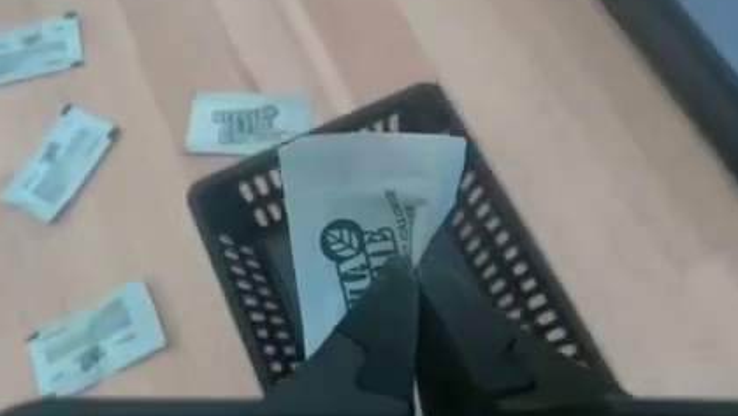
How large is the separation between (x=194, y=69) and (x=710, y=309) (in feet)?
0.911

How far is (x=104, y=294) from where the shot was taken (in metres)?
0.267

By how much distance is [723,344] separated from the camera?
0.832ft

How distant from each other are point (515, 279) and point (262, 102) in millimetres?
156

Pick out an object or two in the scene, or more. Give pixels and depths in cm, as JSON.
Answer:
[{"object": "packet", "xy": [361, 232], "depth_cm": 11.0}, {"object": "tray", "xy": [528, 285], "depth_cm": 22.5}]

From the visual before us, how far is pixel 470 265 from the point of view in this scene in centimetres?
26.3

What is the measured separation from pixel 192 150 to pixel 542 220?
0.176 m

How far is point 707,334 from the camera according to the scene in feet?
0.837

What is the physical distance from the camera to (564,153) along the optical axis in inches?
11.18

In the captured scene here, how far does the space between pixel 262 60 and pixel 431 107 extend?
112 millimetres

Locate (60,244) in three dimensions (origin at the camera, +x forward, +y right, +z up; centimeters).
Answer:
(27.5, -15.1, -1.8)

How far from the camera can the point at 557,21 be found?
30.8 cm

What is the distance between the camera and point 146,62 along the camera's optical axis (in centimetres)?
30.6

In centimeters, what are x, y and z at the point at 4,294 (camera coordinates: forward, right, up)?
(26.8, -17.5, -4.1)

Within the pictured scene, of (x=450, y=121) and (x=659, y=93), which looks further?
(x=659, y=93)

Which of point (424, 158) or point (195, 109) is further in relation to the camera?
point (195, 109)

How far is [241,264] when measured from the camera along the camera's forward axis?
0.776 feet

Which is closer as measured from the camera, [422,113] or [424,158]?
[424,158]
